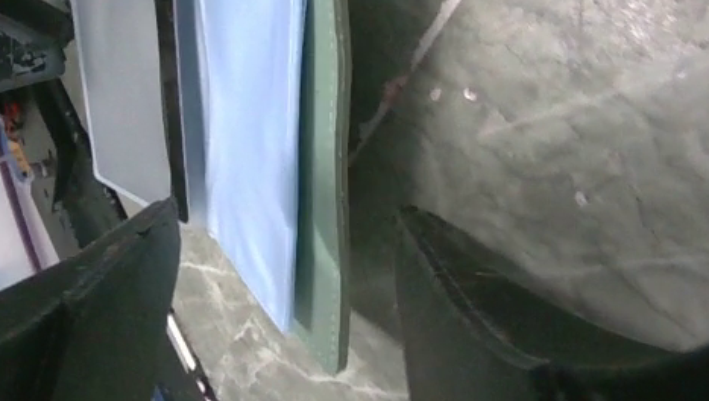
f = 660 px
### In this image, which is closer: the spot at pixel (483,219) or the spot at pixel (462,342)?
the spot at pixel (462,342)

### In this image, which is closer: the spot at pixel (565,142) or the spot at pixel (410,69)?
the spot at pixel (565,142)

### In this image, which is closer: the spot at pixel (456,99) or the spot at pixel (491,293)?
the spot at pixel (491,293)

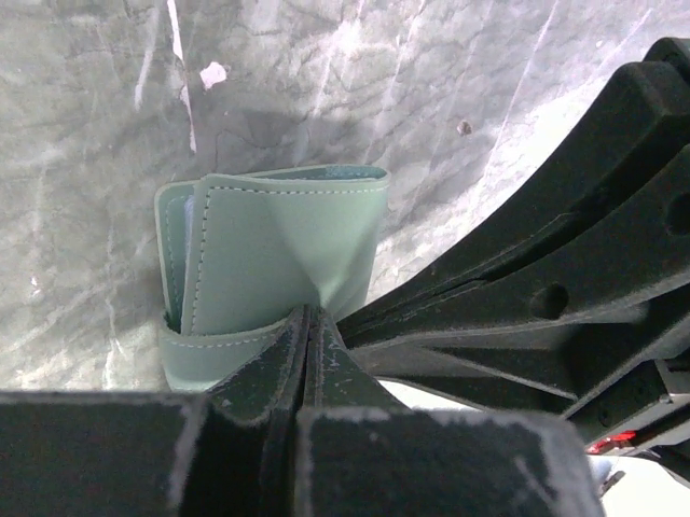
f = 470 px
### In this image, which is closer: the spot at pixel (404,150) or the spot at pixel (506,225)?
the spot at pixel (506,225)

### In this image, which is closer: the spot at pixel (546,22) or the spot at pixel (115,476)?
the spot at pixel (115,476)

### In this image, which is closer: the spot at pixel (439,52) or the spot at pixel (425,285)?
the spot at pixel (425,285)

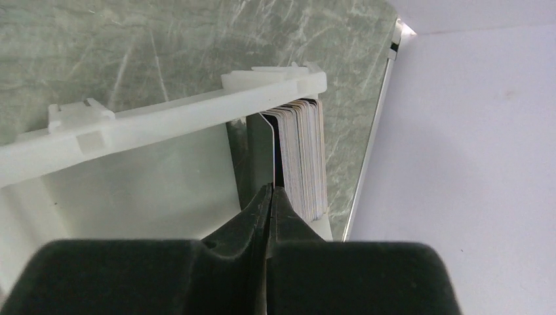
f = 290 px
### In this image, which is closer: the spot at pixel (436,74) or the spot at pixel (495,206)?
the spot at pixel (495,206)

### In this image, which is closer: the spot at pixel (378,68) or the spot at pixel (407,58)?
the spot at pixel (378,68)

### In this image, which is closer: the spot at pixel (393,147) or the spot at pixel (182,205)?
the spot at pixel (182,205)

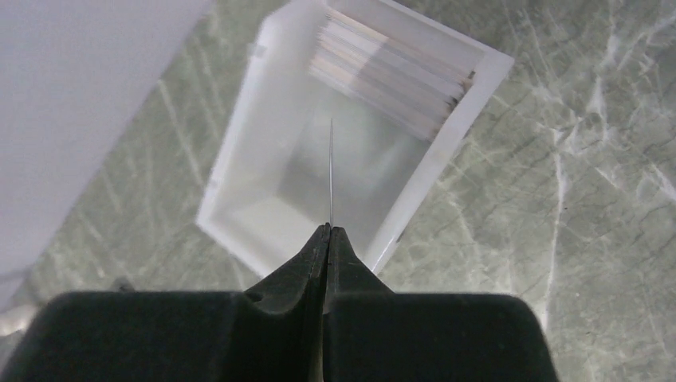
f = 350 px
### In this image, which is closer: the spot at pixel (440,224) or the spot at pixel (25,144)?
the spot at pixel (440,224)

### In this image, which is closer: the spot at pixel (654,300) or the spot at pixel (459,124)?
the spot at pixel (459,124)

### In this image, which is closer: the spot at pixel (39,256) or the spot at pixel (171,313)?
the spot at pixel (171,313)

